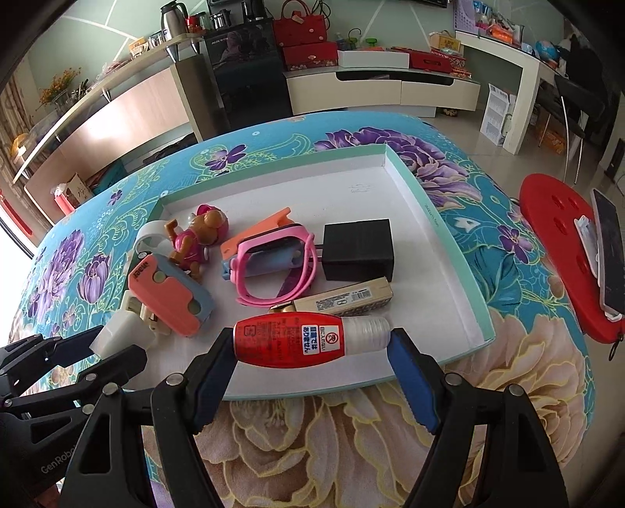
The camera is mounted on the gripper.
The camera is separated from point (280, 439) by 12.7 centimetres.
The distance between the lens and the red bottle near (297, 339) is 10.4 centimetres.
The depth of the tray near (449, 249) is 16.3 centimetres.
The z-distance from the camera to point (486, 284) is 16.0 centimetres.
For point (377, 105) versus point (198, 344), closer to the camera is point (198, 344).
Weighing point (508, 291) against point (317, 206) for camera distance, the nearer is point (508, 291).
